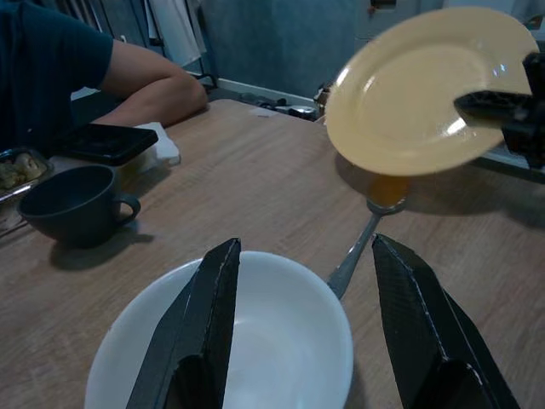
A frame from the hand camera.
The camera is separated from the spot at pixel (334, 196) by 15.1 inches.
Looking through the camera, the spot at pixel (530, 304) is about 9.8 inches away.
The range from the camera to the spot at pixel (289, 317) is 9.3 inches.
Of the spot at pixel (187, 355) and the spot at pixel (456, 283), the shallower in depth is the spot at pixel (187, 355).
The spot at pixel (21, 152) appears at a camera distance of 19.2 inches.
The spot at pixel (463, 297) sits 10.3 inches from the camera.
